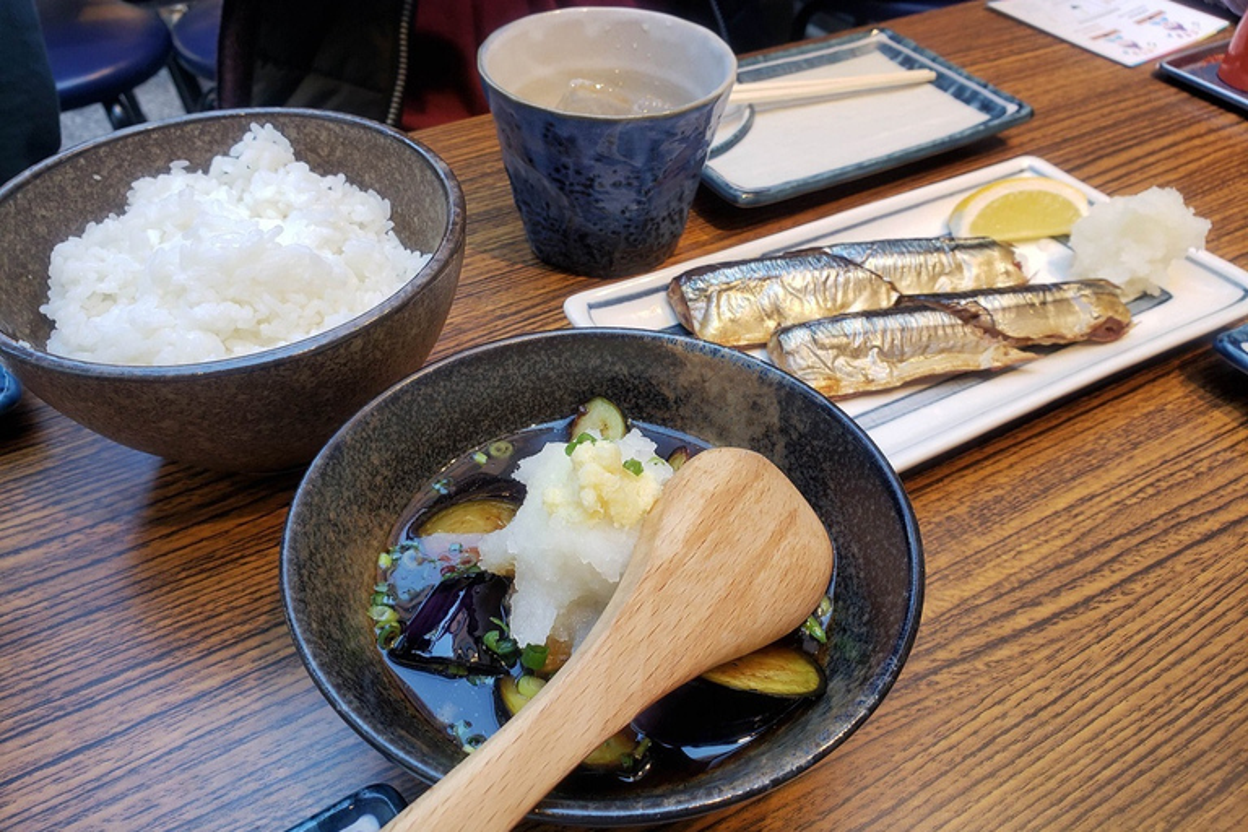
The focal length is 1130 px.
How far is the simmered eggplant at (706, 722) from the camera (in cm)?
27.6
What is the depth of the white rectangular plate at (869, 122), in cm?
51.7
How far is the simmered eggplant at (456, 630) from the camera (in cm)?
29.3
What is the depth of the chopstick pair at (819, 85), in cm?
53.0
